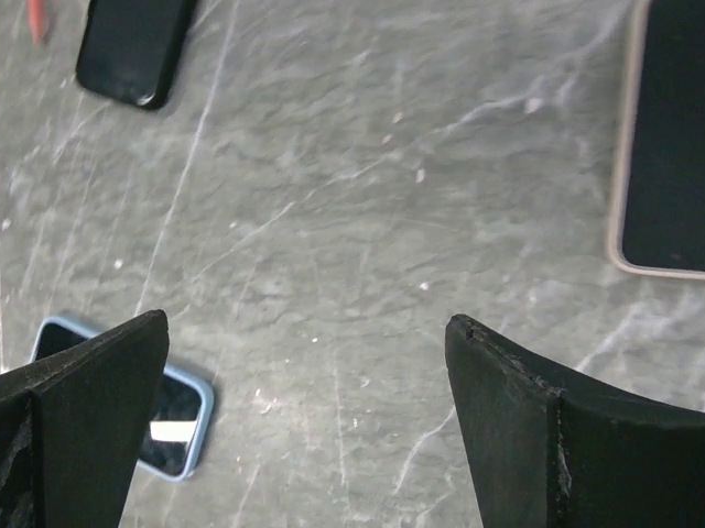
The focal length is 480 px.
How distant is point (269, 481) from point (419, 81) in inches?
11.07

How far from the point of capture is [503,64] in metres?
0.28

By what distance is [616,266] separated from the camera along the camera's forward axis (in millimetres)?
270

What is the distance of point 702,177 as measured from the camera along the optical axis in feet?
0.84

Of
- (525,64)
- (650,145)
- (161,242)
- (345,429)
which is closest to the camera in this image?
(650,145)

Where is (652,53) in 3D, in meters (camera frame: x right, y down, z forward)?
(0.159, -0.112, 0.260)

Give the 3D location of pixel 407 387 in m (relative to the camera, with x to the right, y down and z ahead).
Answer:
(0.034, 0.078, 0.304)

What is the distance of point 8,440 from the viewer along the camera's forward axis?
0.07 m

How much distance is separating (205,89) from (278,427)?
0.24 m

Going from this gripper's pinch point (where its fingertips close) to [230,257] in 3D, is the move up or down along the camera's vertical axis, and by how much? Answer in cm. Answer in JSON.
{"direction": "up", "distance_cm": 2.2}

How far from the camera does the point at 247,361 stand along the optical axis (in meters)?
0.33

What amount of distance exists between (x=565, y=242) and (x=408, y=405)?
0.14 m

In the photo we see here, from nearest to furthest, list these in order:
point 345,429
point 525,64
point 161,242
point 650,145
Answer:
point 650,145
point 525,64
point 345,429
point 161,242

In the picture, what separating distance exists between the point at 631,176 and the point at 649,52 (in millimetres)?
66

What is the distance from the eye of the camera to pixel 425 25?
29.2 centimetres

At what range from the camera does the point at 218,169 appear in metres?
0.33

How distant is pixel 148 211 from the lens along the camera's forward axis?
339mm

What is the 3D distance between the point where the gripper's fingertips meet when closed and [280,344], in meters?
0.18

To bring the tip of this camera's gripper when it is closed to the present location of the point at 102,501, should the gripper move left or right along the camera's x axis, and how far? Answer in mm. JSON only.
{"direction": "left", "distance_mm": 41}

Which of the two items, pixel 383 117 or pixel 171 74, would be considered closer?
pixel 383 117

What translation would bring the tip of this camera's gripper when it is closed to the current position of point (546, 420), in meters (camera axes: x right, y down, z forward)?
(0.048, 0.009, -0.065)

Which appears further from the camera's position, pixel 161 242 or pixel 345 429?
pixel 161 242

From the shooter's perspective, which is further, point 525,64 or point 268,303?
point 268,303

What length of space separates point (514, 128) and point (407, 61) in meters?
0.08

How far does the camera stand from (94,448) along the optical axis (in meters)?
0.10

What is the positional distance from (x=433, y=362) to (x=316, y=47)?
21.4 cm

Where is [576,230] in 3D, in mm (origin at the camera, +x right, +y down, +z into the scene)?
(127, -19, 279)
